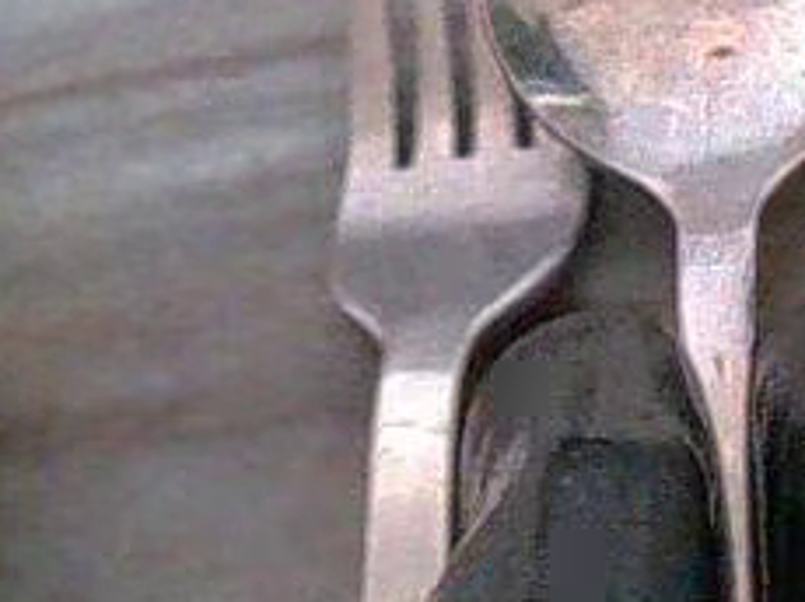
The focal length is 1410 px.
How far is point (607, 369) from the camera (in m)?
0.091
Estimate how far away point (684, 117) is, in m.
0.120
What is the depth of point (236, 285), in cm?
12.2
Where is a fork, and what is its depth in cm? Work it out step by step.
Pixel: (460, 201)
Edges: (332, 280), (538, 291)
Span in pixels = √((538 − 332)² + (291 − 280)²) = 206 px
Physical span ≈ 1.7 cm
Depth = focal length × physical span / span in pixels = 1410 × 1.7 / 206 = 11.6 cm
